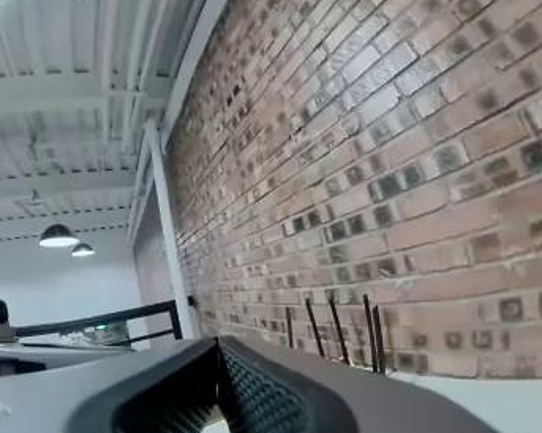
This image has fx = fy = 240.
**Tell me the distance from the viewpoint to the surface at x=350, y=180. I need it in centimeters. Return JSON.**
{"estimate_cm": 63}

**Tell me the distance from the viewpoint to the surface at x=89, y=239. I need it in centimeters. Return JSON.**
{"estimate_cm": 385}

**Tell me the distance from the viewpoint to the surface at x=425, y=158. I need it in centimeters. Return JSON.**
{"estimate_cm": 47}

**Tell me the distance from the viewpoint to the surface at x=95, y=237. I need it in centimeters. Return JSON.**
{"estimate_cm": 394}

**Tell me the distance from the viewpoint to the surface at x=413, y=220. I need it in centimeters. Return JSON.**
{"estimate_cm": 51}

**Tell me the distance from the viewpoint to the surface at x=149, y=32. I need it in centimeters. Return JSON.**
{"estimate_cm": 113}

